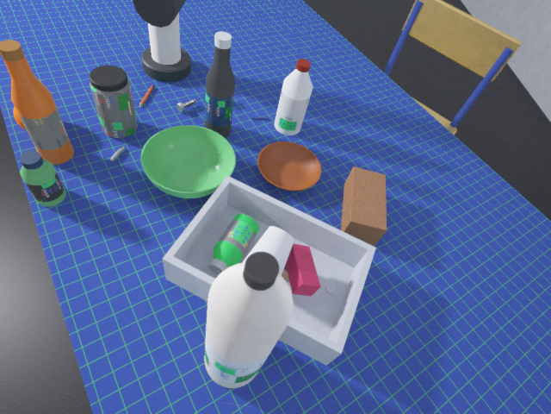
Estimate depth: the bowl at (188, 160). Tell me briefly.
Approximately 75.8 centimetres.
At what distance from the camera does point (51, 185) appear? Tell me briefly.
I'd estimate 61.1 centimetres.
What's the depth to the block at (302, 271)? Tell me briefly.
That's 56.8 centimetres.
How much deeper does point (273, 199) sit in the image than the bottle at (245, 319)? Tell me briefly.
Point (273, 199) is 32.3 centimetres farther back.
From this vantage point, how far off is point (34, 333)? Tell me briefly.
It's 121.1 centimetres away.
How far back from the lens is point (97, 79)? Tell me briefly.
I'd estimate 66.5 centimetres.
